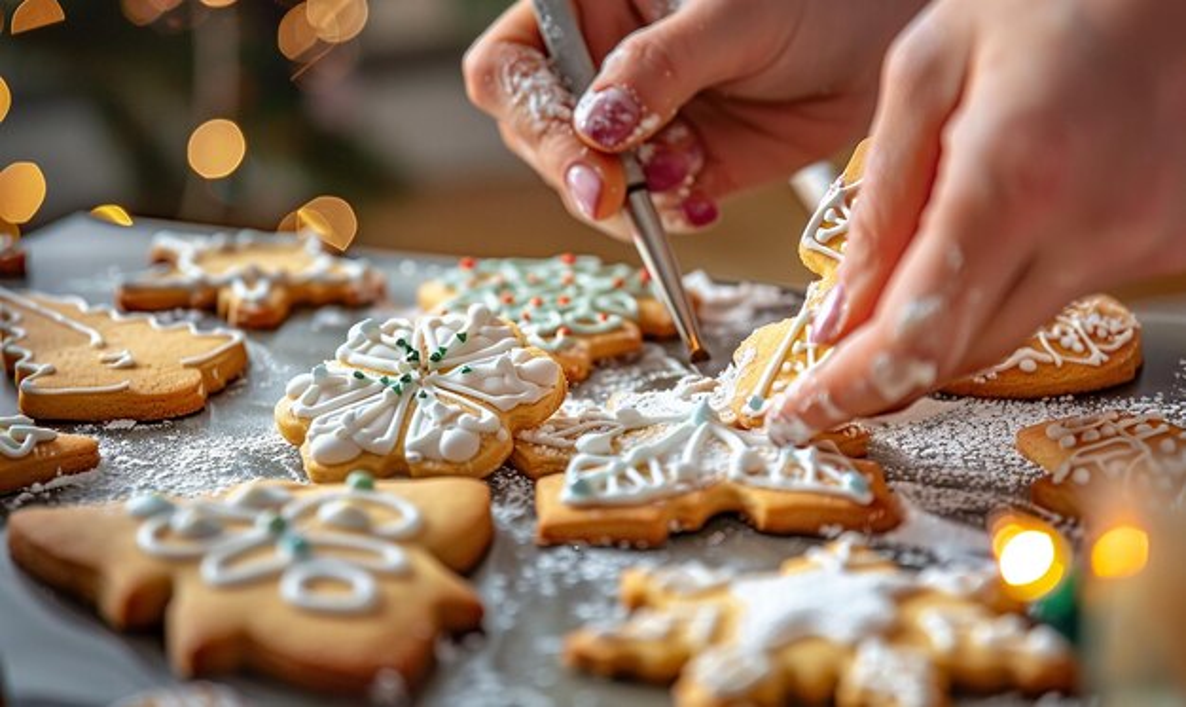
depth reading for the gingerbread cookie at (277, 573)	42.0 centimetres
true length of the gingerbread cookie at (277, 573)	8.8 centimetres
